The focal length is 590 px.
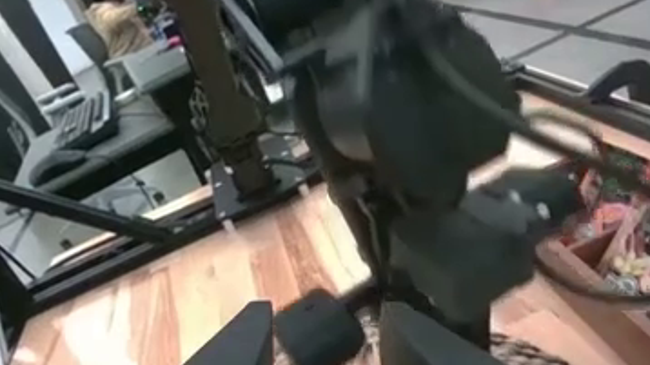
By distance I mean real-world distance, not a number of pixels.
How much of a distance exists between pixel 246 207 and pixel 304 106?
471mm

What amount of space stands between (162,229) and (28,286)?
0.21 m

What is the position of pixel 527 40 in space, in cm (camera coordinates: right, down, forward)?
(112.6, -78.8, 348.5)

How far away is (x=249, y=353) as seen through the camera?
0.263 feet

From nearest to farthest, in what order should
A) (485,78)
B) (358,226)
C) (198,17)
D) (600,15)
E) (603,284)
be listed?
(485,78) → (358,226) → (603,284) → (198,17) → (600,15)

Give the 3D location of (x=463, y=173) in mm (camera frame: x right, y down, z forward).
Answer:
(55, -3, 244)

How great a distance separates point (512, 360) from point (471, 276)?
0.535 ft

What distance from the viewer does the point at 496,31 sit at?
3858 millimetres

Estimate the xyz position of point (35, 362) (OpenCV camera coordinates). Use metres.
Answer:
(-0.341, 0.212, 0.654)

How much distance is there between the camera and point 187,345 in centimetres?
57.0

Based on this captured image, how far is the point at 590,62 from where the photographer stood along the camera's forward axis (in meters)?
2.93

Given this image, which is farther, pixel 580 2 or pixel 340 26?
pixel 580 2

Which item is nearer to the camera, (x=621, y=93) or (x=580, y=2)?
(x=621, y=93)

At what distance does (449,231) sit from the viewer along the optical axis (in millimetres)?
284

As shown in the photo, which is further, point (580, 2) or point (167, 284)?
point (580, 2)

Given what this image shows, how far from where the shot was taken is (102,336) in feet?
2.12

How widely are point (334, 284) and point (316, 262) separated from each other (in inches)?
2.18

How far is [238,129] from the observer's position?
72.7cm

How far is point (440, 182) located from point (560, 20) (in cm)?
357.2

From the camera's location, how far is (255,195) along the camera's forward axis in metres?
0.77

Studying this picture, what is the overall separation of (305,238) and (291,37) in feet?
1.31

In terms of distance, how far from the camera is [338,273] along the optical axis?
581 mm

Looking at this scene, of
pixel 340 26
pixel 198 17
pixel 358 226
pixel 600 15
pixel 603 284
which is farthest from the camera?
pixel 600 15
